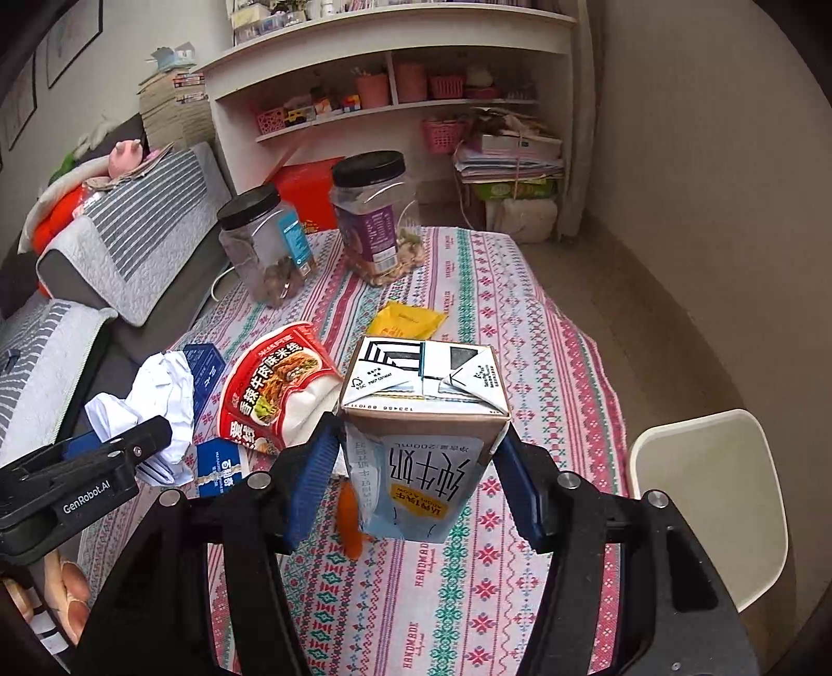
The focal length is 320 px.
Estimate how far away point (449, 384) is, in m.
0.099
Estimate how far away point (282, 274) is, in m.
0.420
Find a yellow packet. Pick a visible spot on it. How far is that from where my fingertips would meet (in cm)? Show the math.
Where the fingertips would meet: pixel (418, 428), depth ≈ 12.9 cm
Yellow packet: pixel (397, 320), depth ≈ 36.9 cm
Forward = object depth − fingertip depth = 36.9 − 12.9 = 24.0 cm
Right of the fingertips ≈ -2.3 cm
Down from the fingertips ≈ -5.9 cm
Straight-line distance = √(forward² + right² + down²) = √(24.0² + (-2.3)² + (-5.9)²) = 24.8 cm
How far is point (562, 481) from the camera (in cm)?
7.1
